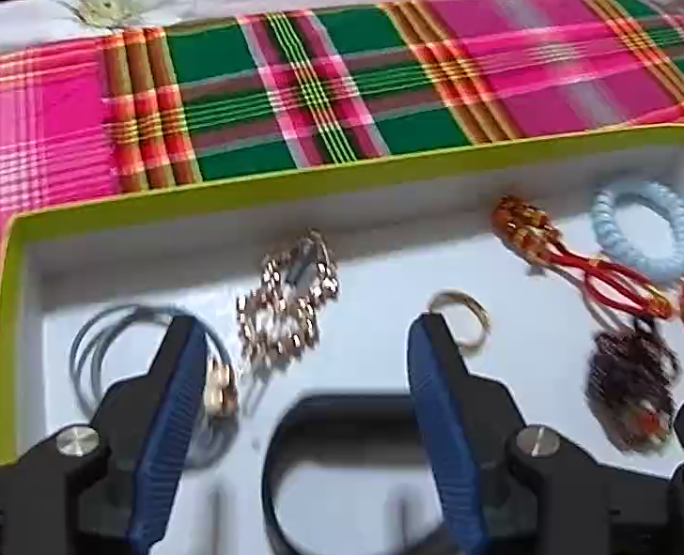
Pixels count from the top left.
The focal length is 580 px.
By my estimate, the point at (181, 236) is 178 millimetres from the camera.
The estimated depth of the point at (233, 275) from the camera is 188 millimetres.
In the depth comparison of the point at (465, 295) and the point at (391, 21), the closer one is the point at (465, 295).
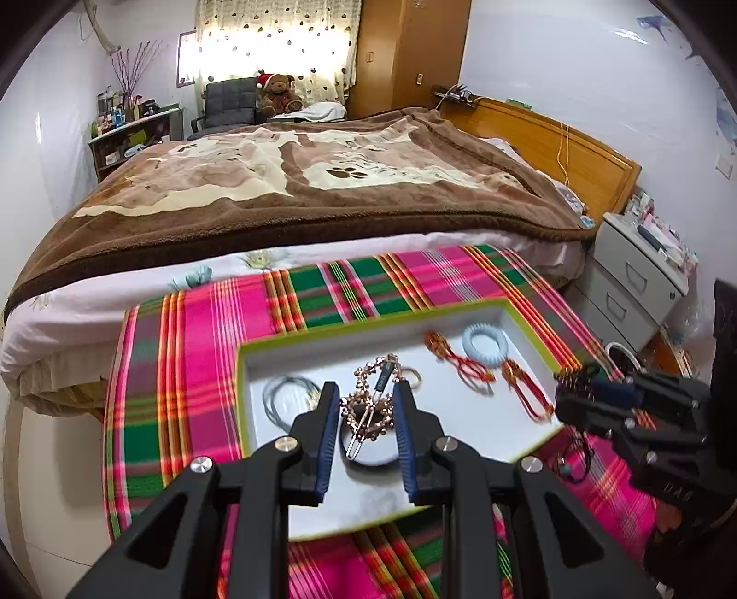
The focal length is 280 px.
By my estimate, the point at (163, 344) is 231 millimetres from the camera.
The estimated depth of the point at (234, 202) from the camera is 544 millimetres.
In the depth comparison of the point at (225, 431) and the point at (336, 150), the closer one is the point at (225, 431).
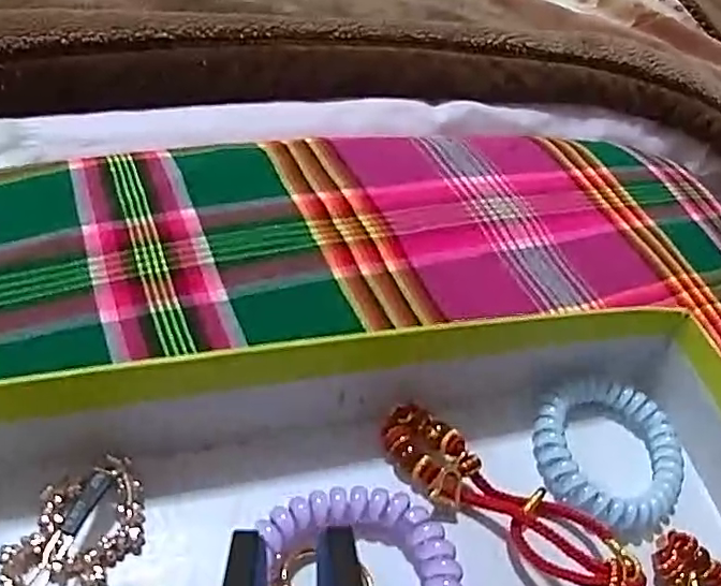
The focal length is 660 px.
By my estimate, the point at (437, 106) is 427 millimetres from the camera.
The estimated depth of the point at (294, 189) from the camera is 244 millimetres.
In the depth comparison of the point at (704, 400) and the point at (493, 496), the closer one is the point at (493, 496).
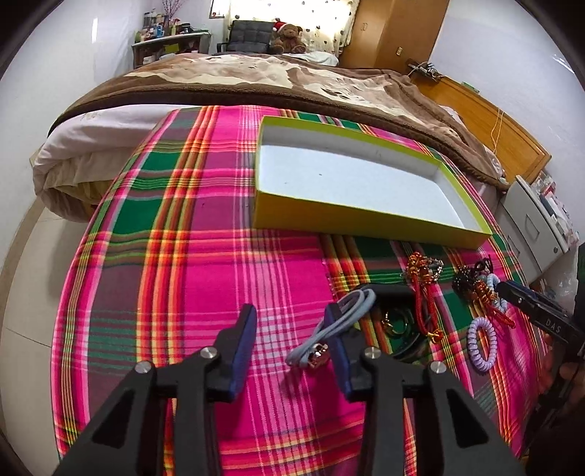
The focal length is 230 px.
By my estimate, the point at (261, 342) is 118 millimetres from the camera.
The estimated depth of the point at (196, 286) from the camera is 129 millimetres.
In the depth comparison of the point at (279, 100) and the point at (295, 394), the closer one is the point at (295, 394).
